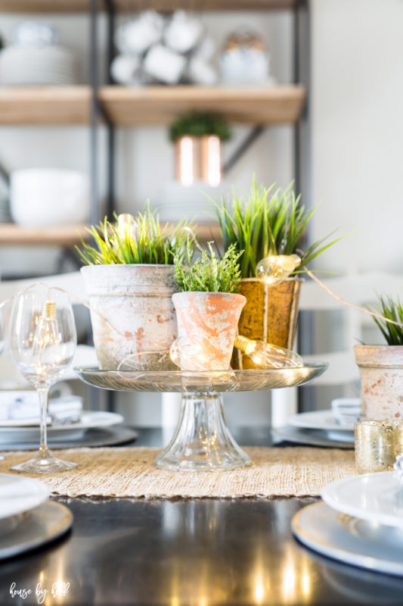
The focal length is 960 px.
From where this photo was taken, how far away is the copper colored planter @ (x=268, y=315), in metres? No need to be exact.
About 1.17 metres
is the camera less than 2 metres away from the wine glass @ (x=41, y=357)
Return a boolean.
True
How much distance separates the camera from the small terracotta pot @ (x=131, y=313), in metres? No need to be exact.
About 1.11 metres
